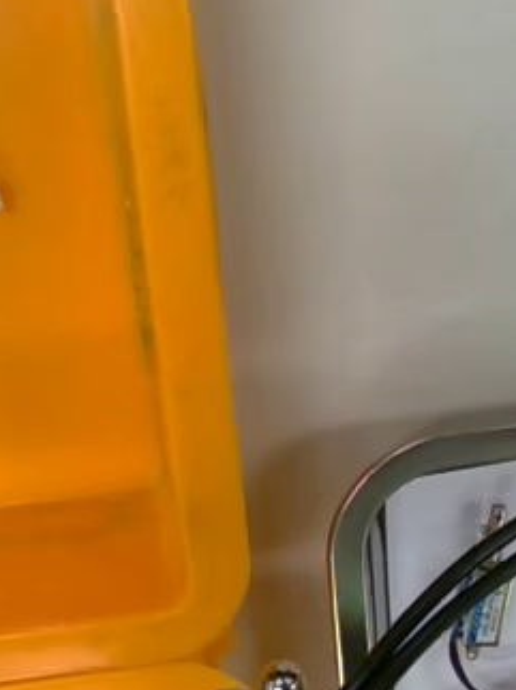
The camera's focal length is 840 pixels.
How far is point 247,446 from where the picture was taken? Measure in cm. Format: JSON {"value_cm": 27.9}
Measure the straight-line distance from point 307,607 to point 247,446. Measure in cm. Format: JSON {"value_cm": 6.7}
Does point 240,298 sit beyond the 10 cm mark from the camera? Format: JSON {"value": true}
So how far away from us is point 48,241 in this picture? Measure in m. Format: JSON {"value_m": 0.251}
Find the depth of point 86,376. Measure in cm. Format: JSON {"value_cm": 26.4}
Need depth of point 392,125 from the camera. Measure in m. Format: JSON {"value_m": 0.256}
